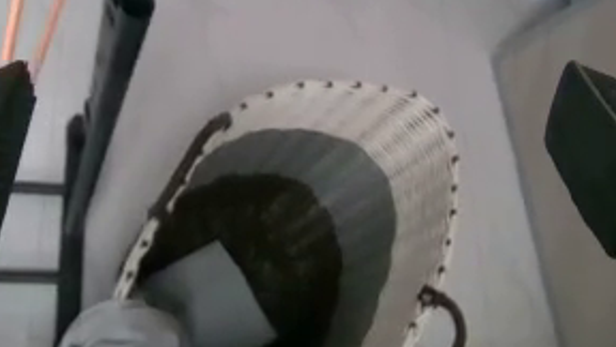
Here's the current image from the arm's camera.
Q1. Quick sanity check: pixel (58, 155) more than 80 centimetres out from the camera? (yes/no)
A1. Yes.

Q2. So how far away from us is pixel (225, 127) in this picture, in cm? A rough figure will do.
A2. About 76 centimetres.

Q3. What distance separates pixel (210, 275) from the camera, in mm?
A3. About 1146 millimetres.

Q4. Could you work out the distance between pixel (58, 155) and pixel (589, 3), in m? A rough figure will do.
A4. About 1.04 metres.

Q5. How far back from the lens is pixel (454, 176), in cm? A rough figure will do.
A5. About 87 centimetres.

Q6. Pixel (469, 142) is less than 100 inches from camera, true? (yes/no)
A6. Yes.

